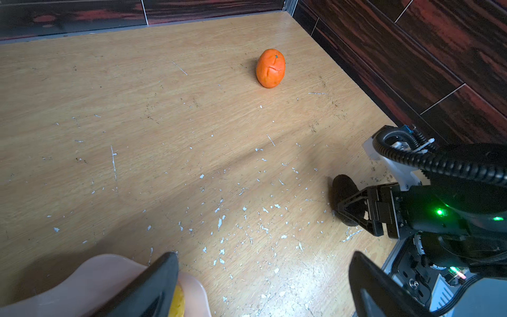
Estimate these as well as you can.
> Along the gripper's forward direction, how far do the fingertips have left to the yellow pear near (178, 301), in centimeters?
roughly 3.1 centimeters
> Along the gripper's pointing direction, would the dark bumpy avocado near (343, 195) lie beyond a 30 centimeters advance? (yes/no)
no
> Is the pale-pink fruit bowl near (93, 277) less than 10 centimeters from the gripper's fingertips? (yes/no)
no
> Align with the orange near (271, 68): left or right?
right
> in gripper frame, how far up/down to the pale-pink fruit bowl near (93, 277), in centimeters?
9.1 centimeters down
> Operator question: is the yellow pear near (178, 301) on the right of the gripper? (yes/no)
no
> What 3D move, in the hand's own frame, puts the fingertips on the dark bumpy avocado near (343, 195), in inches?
6.5 inches to the right, 4.7 inches down, 8.1 inches forward
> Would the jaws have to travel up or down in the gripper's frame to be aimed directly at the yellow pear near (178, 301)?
down
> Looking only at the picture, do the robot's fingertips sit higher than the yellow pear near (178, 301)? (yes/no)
yes
